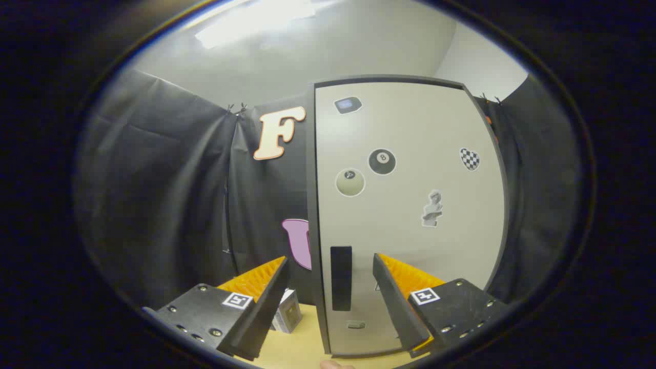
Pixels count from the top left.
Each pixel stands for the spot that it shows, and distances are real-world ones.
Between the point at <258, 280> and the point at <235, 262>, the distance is 844 mm.
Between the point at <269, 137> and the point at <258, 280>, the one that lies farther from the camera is the point at <269, 137>.
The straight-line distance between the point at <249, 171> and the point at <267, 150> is 146 mm.
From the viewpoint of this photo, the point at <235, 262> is 706 mm away.
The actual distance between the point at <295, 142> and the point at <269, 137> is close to 148 mm.
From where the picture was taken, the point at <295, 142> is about 696 mm away.
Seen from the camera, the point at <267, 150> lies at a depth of 722 mm.
